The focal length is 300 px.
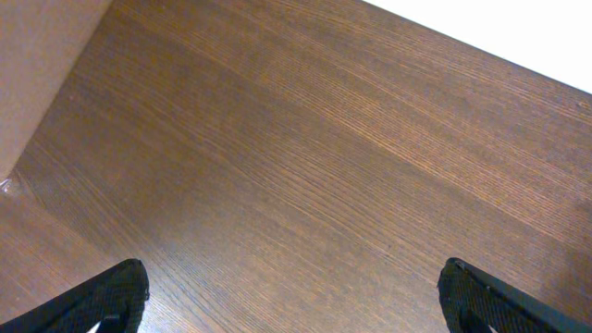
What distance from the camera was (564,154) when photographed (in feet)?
0.998

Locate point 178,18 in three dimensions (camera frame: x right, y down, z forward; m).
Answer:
(-0.160, -0.199, 0.401)

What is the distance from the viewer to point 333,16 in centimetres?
36.5

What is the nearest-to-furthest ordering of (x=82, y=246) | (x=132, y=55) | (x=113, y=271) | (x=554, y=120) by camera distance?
(x=113, y=271) → (x=554, y=120) → (x=82, y=246) → (x=132, y=55)

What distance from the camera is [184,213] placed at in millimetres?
363

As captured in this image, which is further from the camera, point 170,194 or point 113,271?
point 170,194

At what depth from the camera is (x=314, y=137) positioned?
13.75 inches

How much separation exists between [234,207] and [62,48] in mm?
316

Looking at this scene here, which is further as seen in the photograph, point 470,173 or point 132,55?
point 132,55

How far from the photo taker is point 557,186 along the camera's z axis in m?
0.301

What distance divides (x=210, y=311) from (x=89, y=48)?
0.391m

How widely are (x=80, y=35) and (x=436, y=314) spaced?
560 mm

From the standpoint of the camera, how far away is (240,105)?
370 millimetres

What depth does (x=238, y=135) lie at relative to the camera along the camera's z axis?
0.365m

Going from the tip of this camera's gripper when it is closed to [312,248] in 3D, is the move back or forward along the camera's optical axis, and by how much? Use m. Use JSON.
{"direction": "forward", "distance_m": 0.238}

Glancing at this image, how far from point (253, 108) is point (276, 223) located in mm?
140

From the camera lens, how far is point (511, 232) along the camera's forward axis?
0.303 m

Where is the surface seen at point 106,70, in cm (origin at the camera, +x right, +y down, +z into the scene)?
(-26.1, -13.2, 40.8)

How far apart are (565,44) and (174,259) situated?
48.8 centimetres

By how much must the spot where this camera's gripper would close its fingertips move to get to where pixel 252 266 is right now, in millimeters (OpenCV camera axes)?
(-49, 80, 246)

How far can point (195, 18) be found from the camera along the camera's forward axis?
0.397 metres

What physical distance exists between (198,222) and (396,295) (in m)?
0.237

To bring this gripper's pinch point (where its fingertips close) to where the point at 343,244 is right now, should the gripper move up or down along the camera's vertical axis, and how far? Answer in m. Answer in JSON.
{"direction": "down", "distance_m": 0.051}

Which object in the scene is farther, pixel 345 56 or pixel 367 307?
pixel 345 56

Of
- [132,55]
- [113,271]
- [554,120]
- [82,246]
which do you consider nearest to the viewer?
[113,271]

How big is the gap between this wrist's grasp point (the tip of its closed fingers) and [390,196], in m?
0.254

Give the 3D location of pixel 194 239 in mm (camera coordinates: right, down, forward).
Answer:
(-122, 86, 357)
